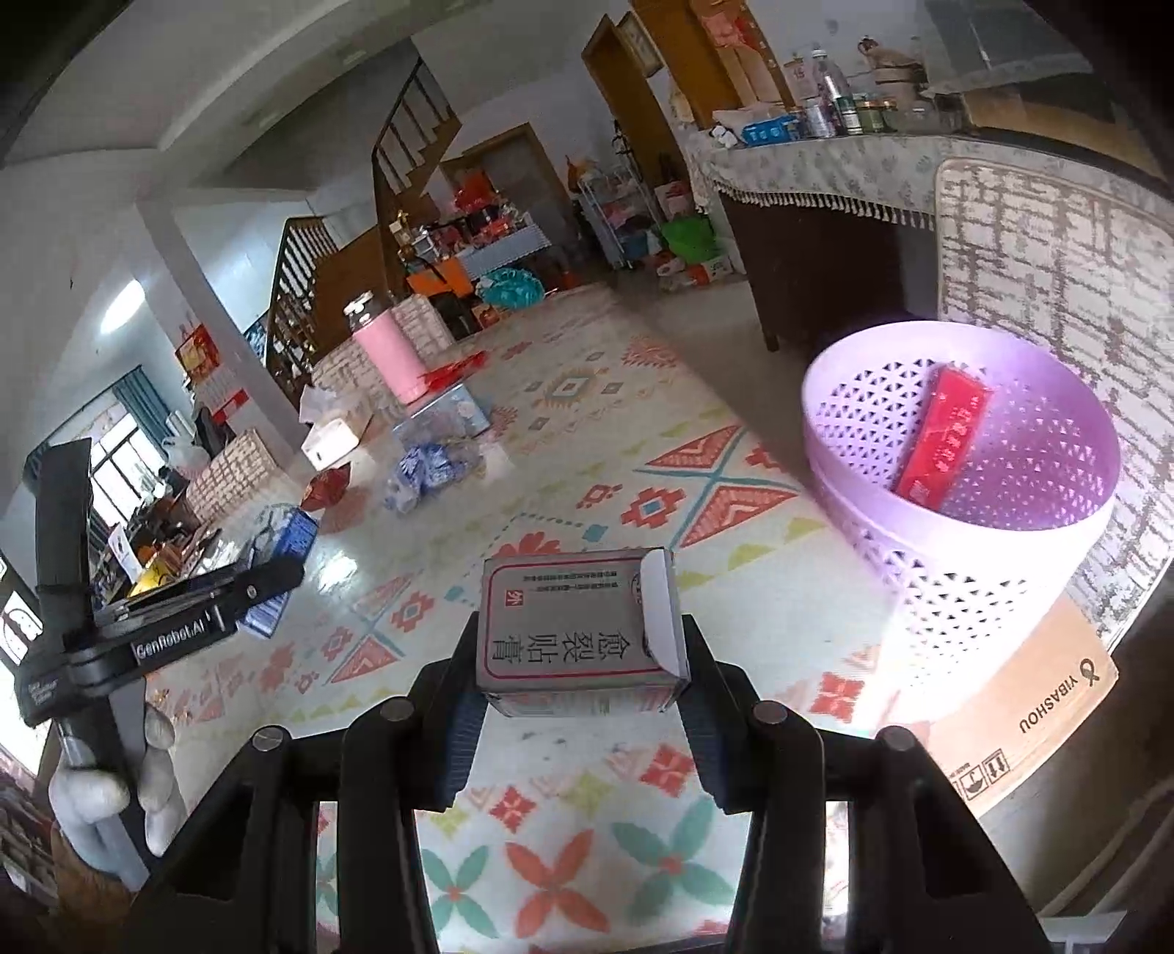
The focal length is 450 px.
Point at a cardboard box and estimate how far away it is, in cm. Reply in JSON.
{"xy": [580, 634], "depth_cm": 9.6}
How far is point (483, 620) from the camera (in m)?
0.10
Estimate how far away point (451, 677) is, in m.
0.09
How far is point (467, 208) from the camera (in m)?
2.76
